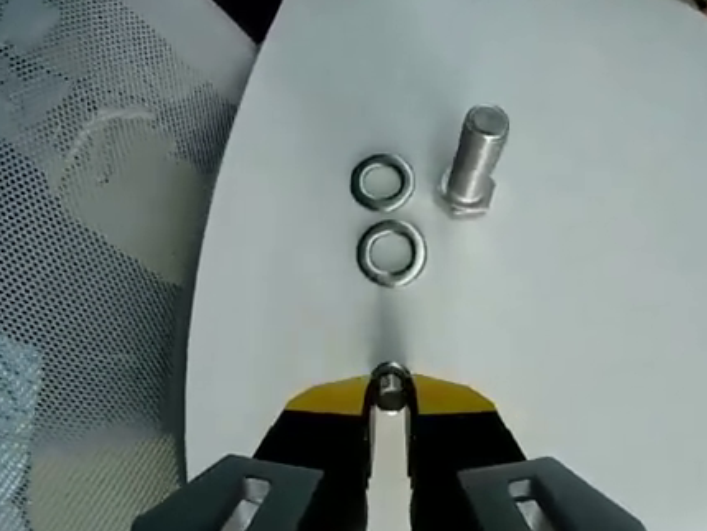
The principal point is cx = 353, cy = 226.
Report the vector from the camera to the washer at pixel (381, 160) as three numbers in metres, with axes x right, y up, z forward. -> [0.003, 0.036, 0.201]
